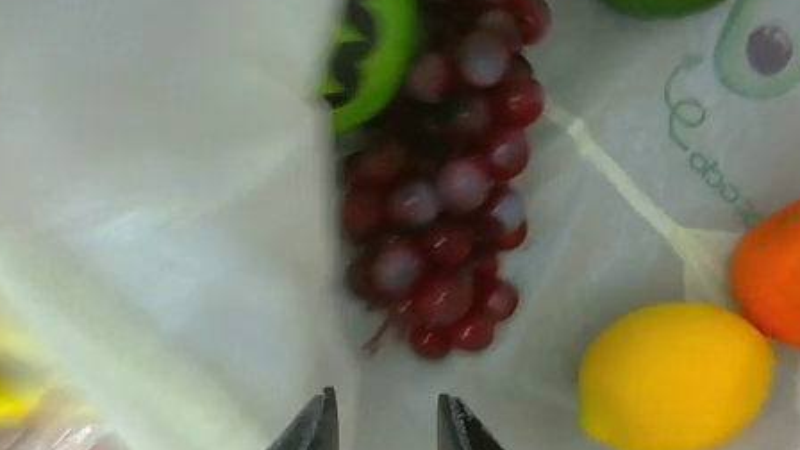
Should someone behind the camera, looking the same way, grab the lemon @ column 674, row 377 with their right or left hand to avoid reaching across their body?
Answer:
right
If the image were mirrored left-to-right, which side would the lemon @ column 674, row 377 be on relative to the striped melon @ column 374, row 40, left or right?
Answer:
left
